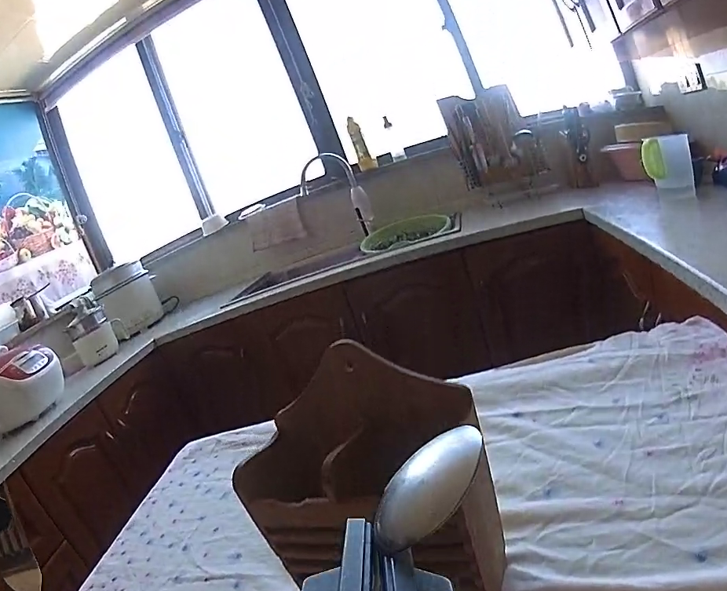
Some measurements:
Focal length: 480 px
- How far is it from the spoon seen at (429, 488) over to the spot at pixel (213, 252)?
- I'd say 2.09 metres.
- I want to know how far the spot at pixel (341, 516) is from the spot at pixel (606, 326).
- Straight line: 1.17 metres.
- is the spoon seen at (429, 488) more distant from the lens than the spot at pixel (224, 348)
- No.
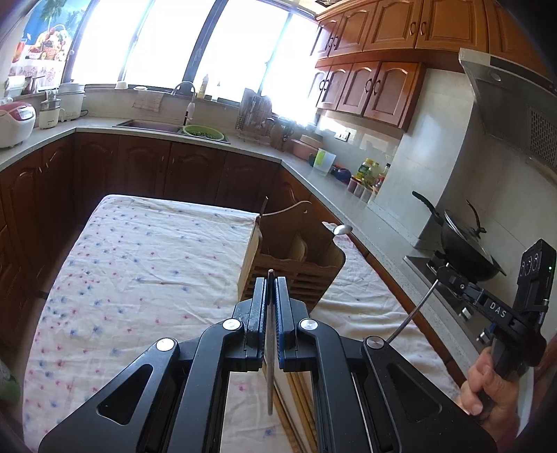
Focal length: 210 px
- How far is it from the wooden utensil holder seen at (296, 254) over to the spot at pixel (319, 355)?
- I'd say 0.27 metres.
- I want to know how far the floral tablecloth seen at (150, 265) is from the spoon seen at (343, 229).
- Straight line: 0.35 metres.
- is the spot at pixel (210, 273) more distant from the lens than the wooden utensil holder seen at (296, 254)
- Yes.
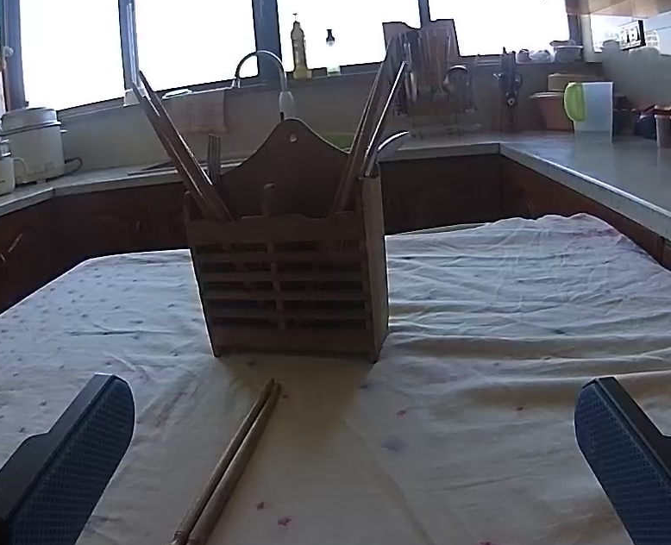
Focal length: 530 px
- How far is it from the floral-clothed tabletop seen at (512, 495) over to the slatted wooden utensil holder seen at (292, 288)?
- I'd say 0.23 metres.
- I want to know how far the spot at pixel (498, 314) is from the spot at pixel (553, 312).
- Straight line: 0.05 metres.
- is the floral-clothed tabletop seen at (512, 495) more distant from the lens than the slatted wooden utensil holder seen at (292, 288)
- No.
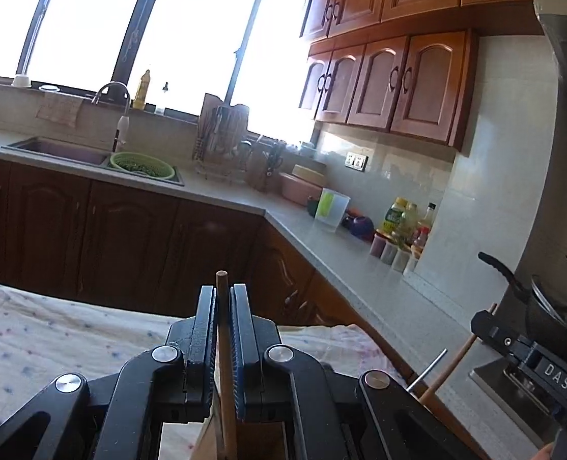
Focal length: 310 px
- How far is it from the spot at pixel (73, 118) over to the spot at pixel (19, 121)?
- I'd say 0.33 metres.
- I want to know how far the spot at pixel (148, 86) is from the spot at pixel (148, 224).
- Straight line: 0.81 metres.
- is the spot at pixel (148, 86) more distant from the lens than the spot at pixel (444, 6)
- Yes.
